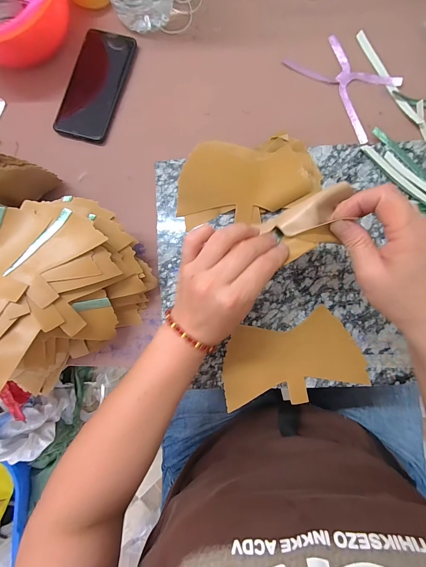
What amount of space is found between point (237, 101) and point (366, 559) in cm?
48.7

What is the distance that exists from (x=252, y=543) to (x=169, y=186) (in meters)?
0.364

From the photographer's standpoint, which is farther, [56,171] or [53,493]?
[56,171]

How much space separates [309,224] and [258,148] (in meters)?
0.150

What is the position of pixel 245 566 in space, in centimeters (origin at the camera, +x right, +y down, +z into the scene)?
(2.1, 18.3, 18.2)

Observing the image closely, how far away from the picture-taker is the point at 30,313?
0.910 ft

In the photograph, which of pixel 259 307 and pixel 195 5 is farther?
pixel 195 5

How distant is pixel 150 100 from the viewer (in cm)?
40.2

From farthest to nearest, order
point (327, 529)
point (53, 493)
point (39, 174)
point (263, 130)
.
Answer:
point (263, 130)
point (39, 174)
point (53, 493)
point (327, 529)

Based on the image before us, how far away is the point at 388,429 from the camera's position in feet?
1.383

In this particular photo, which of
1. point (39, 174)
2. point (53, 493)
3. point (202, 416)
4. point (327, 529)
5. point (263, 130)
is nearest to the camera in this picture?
point (327, 529)

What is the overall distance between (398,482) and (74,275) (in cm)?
39.4

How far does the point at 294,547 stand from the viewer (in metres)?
0.188

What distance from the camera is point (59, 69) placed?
0.409 metres

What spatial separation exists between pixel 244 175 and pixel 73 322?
259mm

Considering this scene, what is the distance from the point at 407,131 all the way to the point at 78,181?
447 mm

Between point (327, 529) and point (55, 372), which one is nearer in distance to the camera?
point (327, 529)

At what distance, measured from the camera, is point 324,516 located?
203 mm

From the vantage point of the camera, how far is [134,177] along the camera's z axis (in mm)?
398

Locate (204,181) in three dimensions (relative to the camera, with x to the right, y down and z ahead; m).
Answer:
(-0.011, -0.126, 0.347)

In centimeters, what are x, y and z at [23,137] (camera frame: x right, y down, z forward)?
(-27.0, -20.9, 40.2)

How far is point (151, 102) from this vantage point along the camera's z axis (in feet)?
1.318

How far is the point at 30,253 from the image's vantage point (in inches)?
11.54
